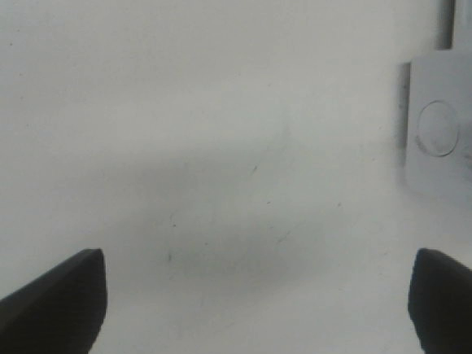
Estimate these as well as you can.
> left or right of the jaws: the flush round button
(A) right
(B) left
A
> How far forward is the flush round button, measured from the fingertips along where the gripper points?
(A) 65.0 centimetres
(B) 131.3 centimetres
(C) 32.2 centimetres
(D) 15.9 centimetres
D
